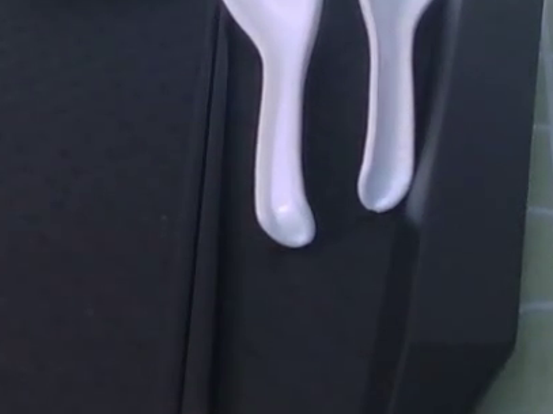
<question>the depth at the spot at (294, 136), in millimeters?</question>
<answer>372 mm or so.</answer>
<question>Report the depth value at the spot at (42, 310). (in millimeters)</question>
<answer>Somewhere near 345 mm.</answer>
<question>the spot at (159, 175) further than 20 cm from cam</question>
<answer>Yes.</answer>
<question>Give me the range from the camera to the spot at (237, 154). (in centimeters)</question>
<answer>About 38.5 cm.</answer>
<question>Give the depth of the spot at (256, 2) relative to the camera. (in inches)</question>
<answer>Close to 16.9 in.</answer>
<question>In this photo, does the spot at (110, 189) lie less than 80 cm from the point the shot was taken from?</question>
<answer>Yes.</answer>
